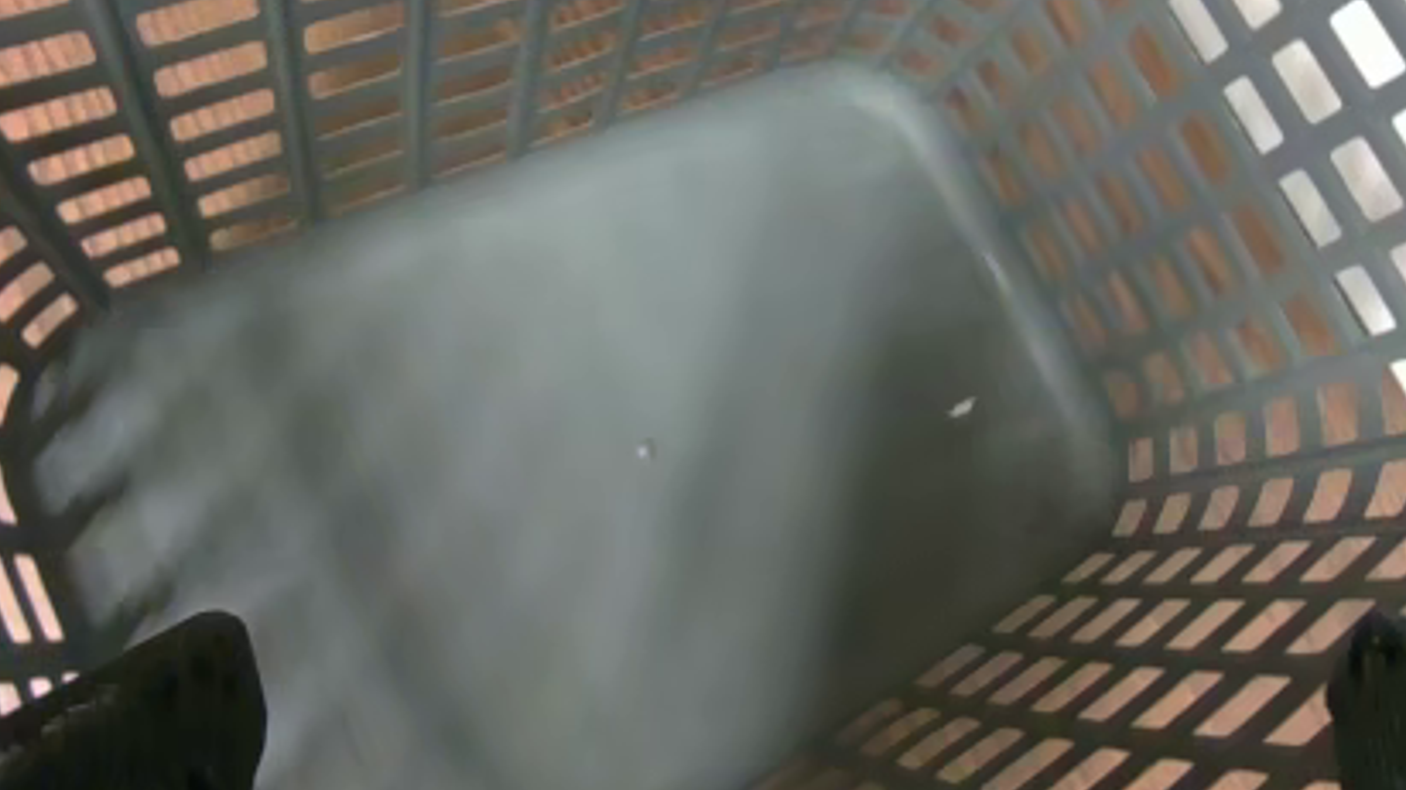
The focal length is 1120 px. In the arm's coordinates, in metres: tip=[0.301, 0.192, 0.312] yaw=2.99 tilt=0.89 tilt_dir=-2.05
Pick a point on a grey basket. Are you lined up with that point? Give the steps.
Grey basket: pixel (1253, 206)
Spot straight below the gripper: (440, 706)
Offset right in the picture ≈ 0.230 m
Offset up in the picture ≈ 0.158 m
Picture right, in the arm's axes = (cos(yaw), sin(yaw)) = (cos(2.99), sin(2.99)) = (-0.989, 0.151)
Picture up, in the arm's axes = (-sin(yaw), cos(yaw)) = (-0.151, -0.989)
Move = offset right × picture right + offset up × picture up = 0.230 × (-0.989, 0.151) + 0.158 × (-0.151, -0.989) = (-0.251, -0.122) m
New position = tip + move = (0.301, 0.192) + (-0.251, -0.122) = (0.050, 0.070) m
Distance to move = √((-0.251)² + (-0.122)²) = 0.279 m
Lined up (within 0.02 m)? 0.279 ≥ 0.02, so no
